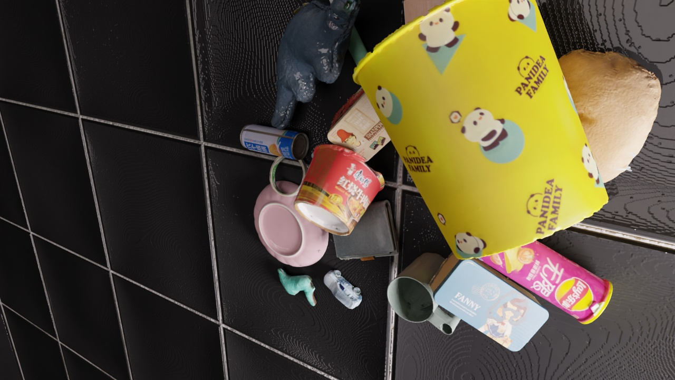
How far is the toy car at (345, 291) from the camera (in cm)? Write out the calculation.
Edge pixels: (325, 274), (360, 304)
Actual span: about 9.3 cm
Apparent span = sqrt((360 - 325)^2 + (304 - 274)^2) = 46 px
Focal length: about 480 px
Depth = focal length * actual span / apparent span = 480 * 9.3 / 46 = 97.0 cm
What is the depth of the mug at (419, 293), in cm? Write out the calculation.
Edge pixels: (438, 254), (438, 329)
Actual span: about 12.7 cm
Apparent span = 329 - 254 = 75 px
Depth = focal length * actual span / apparent span = 480 * 12.7 / 75 = 81.3 cm
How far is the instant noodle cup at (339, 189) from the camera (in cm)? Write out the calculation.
Edge pixels: (357, 153), (309, 221)
Actual span: about 14.2 cm
Apparent span = sqrt((357 - 309)^2 + (221 - 153)^2) = 83 px
Depth = focal length * actual span / apparent span = 480 * 14.2 / 83 = 82.1 cm
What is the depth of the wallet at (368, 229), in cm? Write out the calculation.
Edge pixels: (332, 235), (395, 234)
Actual span: about 11.6 cm
Apparent span = sqrt((395 - 332)^2 + (235 - 234)^2) = 63 px
Depth = focal length * actual span / apparent span = 480 * 11.6 / 63 = 88.4 cm
